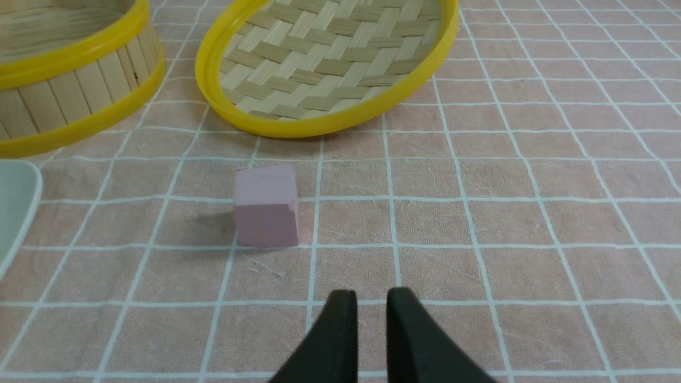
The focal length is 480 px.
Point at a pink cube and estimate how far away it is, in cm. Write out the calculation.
Pixel: (266, 190)
Endpoints: (264, 167), (267, 246)
Apparent size = √((267 - 264)² + (246 - 167)²) = 79 px
True size ≈ 4.7 cm
Distance = focal length · true size / apparent size = 480 · 4.7 / 79 = 28.6 cm
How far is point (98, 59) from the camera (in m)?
0.353
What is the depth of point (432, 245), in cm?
28.8
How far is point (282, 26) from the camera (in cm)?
45.7
